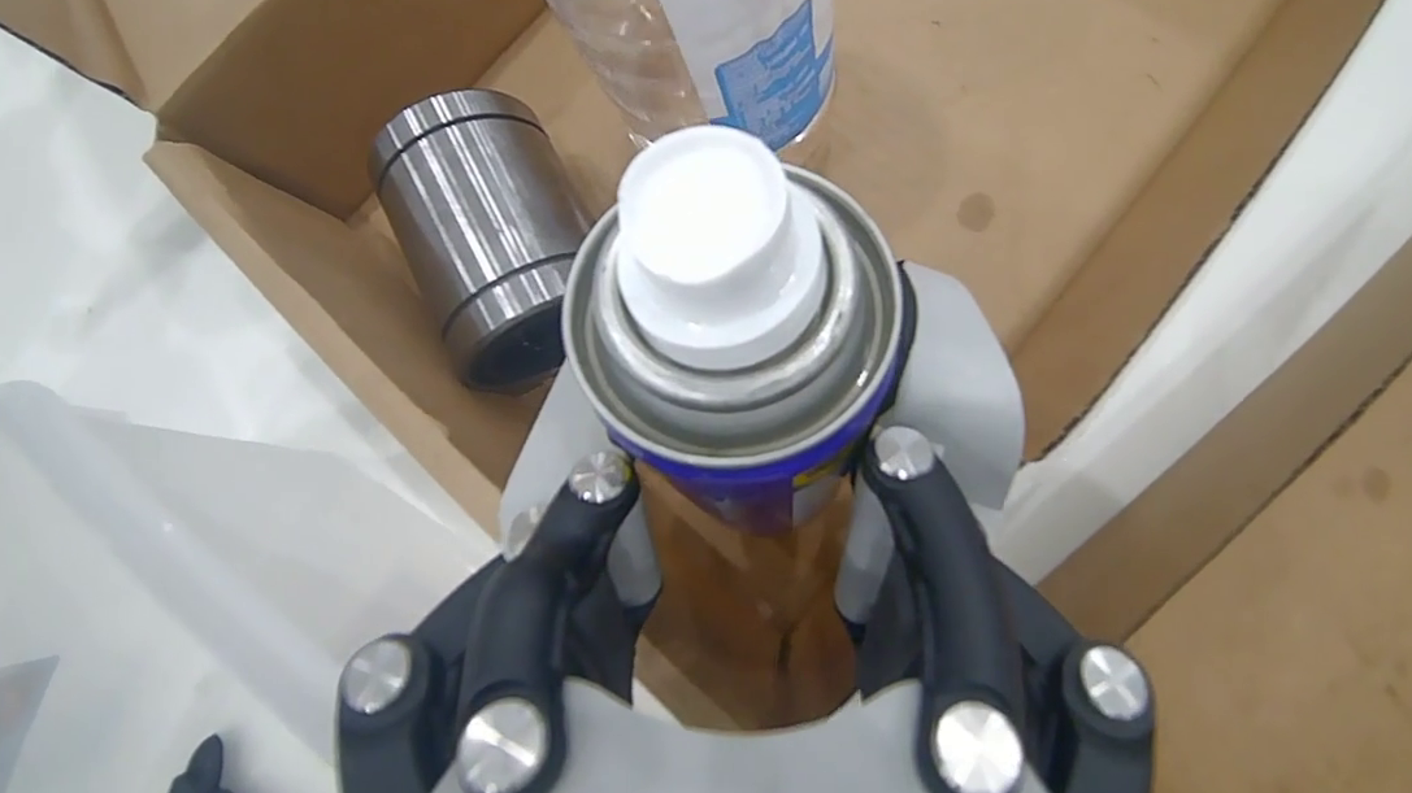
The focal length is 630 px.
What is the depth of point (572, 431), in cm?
9.7
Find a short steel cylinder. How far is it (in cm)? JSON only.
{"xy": [477, 242], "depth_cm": 15.5}
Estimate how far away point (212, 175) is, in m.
0.15
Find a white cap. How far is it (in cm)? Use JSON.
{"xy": [726, 319], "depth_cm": 6.8}
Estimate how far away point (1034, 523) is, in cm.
17.6
